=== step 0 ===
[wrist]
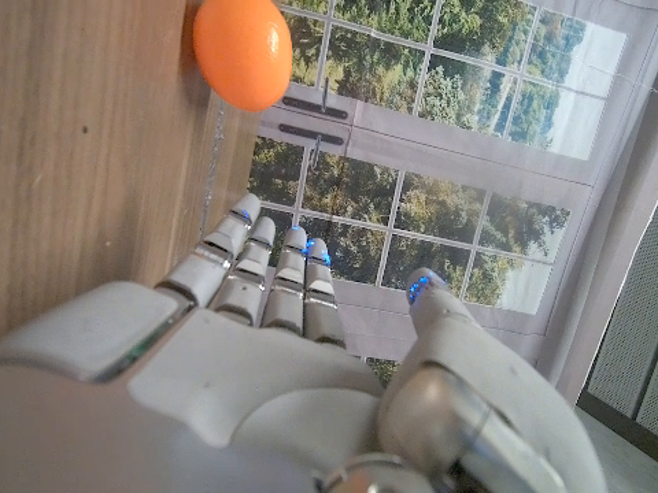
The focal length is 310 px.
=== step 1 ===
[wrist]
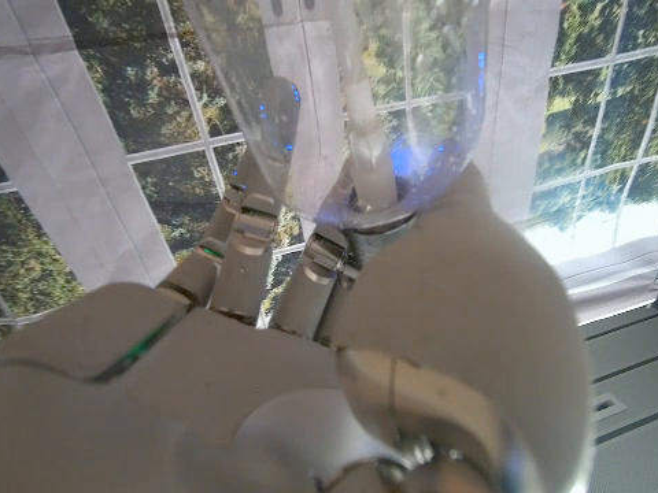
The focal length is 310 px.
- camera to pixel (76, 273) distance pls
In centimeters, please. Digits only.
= 52.8
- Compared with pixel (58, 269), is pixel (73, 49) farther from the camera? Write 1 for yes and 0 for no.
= 0
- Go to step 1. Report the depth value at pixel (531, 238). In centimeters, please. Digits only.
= 70.0
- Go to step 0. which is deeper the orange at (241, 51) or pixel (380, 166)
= pixel (380, 166)
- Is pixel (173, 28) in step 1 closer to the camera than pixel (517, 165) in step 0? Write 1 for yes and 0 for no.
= 1
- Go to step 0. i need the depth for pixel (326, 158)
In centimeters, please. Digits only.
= 62.7
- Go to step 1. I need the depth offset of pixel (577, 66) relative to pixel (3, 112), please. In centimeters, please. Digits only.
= 14.1
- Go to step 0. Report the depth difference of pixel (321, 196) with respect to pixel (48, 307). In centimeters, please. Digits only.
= 49.7
